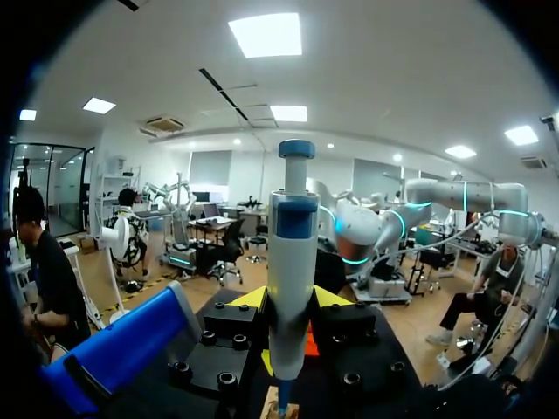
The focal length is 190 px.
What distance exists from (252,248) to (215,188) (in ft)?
8.865

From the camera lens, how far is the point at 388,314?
1667 millimetres

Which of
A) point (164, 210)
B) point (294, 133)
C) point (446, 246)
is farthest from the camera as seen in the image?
point (294, 133)

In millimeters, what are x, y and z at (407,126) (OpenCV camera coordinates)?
(2041, -1582, 2396)

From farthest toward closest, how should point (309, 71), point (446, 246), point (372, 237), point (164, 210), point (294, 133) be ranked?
point (294, 133)
point (164, 210)
point (446, 246)
point (309, 71)
point (372, 237)

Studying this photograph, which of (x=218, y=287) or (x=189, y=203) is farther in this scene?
(x=189, y=203)

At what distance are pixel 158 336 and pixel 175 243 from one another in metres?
2.771

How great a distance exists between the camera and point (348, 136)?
3.402 meters

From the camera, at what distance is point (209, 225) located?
223.8cm

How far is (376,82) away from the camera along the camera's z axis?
1.530 metres

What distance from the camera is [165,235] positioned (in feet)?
10.872

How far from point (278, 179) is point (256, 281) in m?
3.398

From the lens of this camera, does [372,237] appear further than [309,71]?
No

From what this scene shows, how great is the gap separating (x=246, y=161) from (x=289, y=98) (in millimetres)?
3244

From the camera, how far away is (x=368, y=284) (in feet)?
6.957

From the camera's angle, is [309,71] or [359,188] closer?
[309,71]

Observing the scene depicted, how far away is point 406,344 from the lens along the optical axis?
1.142 metres

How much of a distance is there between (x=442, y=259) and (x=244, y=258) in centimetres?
339.0

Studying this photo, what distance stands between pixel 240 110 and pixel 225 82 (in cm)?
92.5

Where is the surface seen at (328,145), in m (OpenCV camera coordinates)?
(0.984, -1.766, 4.156)

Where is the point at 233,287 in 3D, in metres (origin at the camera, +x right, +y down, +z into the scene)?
(-0.687, 0.876, 2.166)

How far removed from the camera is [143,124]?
265.4 cm

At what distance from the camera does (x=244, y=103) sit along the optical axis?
8.100 ft
